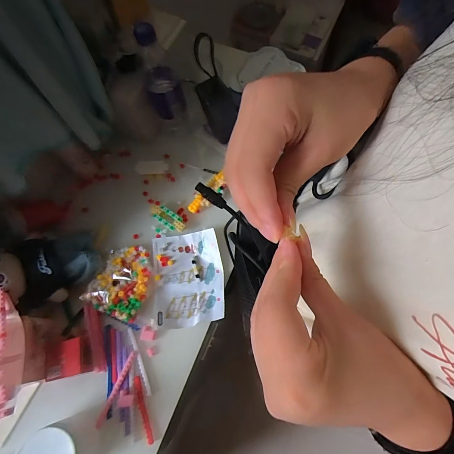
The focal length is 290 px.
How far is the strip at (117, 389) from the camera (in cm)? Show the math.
Edges: (135, 351), (96, 428)
Physical size: about 13.3 cm
Size in pixels = sqrt((135 - 96)^2 + (428 - 351)^2) = 86 px
Depth = focal length * physical size / size in pixels = 290 * 13.3 / 86 = 44.8 cm
